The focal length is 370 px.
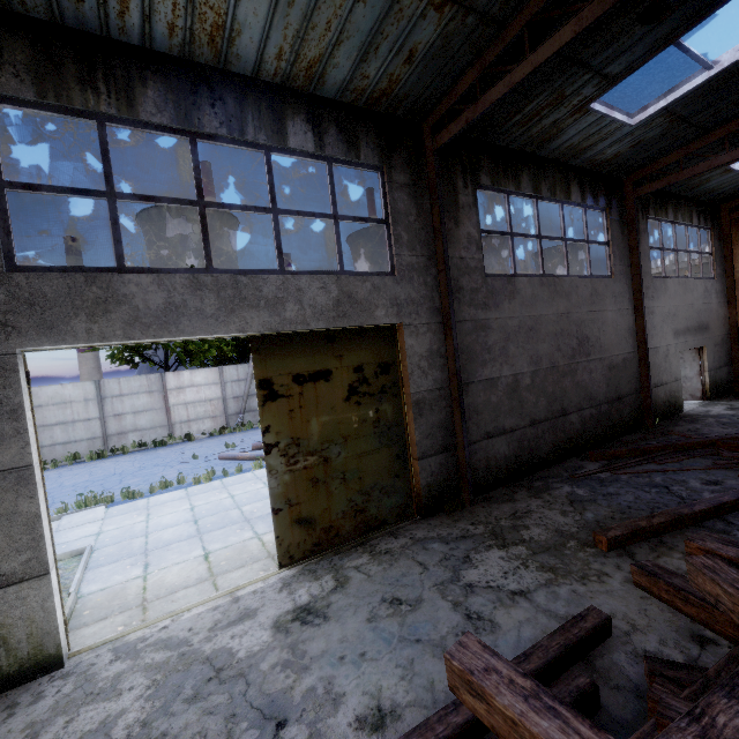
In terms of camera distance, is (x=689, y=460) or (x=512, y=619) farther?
(x=689, y=460)

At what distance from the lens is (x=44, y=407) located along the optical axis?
17.3 metres

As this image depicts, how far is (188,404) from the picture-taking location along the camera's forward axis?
20453 millimetres

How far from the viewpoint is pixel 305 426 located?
6348 mm

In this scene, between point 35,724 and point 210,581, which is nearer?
point 35,724

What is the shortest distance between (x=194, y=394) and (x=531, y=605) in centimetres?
1995

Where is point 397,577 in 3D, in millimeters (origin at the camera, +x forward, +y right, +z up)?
(5527, 423, -3118)

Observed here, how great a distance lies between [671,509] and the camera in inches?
242

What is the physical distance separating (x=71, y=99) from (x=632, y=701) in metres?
8.94

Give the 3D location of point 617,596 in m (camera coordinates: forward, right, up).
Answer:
(4.63, 3.11, -2.84)

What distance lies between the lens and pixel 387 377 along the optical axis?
284 inches

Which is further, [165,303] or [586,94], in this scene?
[586,94]

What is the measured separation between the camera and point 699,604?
313cm

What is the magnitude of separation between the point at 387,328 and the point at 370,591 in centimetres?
445

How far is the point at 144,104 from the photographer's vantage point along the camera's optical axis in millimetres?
5062

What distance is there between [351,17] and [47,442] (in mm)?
20983

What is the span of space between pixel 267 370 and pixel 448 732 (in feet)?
15.8

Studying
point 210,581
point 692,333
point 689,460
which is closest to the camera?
point 210,581

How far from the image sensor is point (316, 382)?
21.2 feet

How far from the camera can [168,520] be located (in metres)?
9.05

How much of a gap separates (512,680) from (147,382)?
71.1ft

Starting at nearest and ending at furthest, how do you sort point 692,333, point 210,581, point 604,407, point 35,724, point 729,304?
point 35,724 < point 210,581 < point 604,407 < point 692,333 < point 729,304

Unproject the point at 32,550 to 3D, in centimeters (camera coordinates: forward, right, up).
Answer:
(438, -399, -214)
